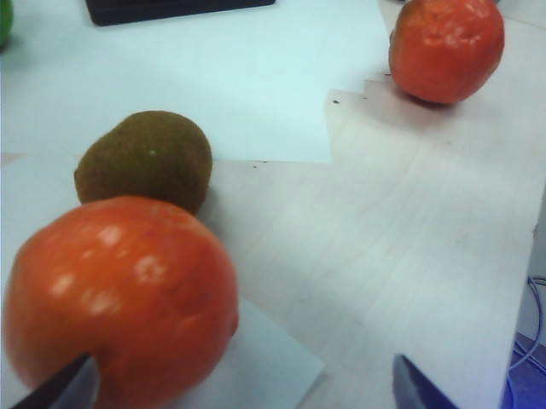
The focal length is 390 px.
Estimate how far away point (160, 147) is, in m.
0.178
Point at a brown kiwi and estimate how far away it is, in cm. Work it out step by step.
Position in the image: (146, 161)
Edge pixels: (85, 153), (211, 165)
Span in pixels = sqrt((211 - 85)**2 + (165 - 153)**2) = 127 px
True span ~ 5.9 cm
Distance from the camera = focal length * true span / span in pixels = 390 * 5.9 / 127 = 18.1 cm
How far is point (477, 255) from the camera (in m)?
0.215
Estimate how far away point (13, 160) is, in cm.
23.0
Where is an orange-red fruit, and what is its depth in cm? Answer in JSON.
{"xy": [120, 298], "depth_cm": 10.5}
